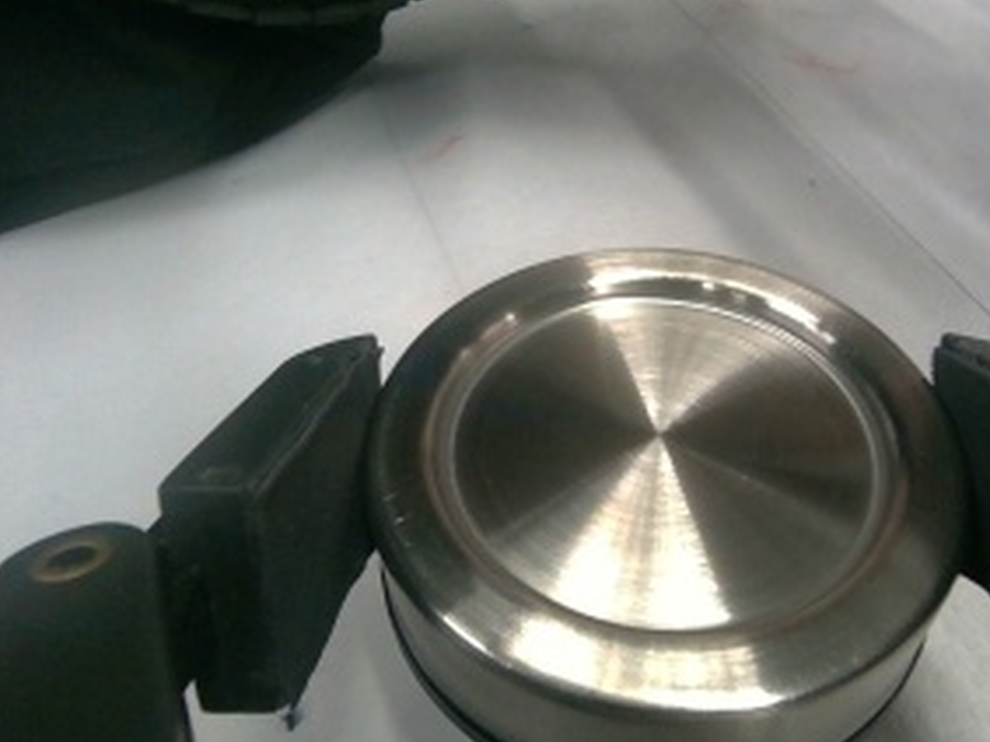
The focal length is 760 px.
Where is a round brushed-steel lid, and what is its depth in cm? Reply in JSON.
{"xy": [666, 495], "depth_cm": 8.0}
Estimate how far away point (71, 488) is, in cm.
14.3
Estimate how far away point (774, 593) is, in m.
0.07
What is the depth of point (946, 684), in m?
0.11
